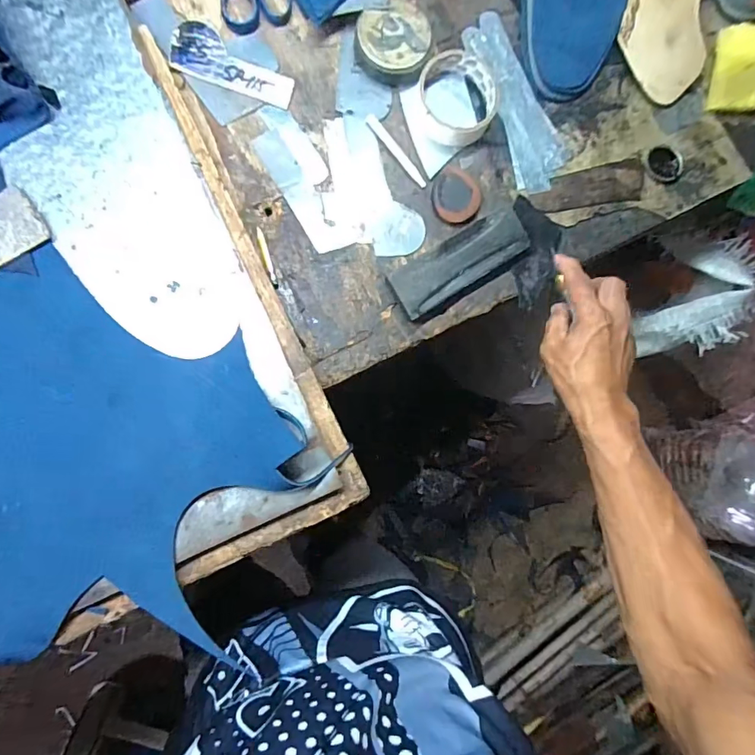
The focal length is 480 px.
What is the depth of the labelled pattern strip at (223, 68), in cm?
48.0
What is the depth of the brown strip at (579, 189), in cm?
53.3
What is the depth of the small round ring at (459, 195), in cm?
49.1
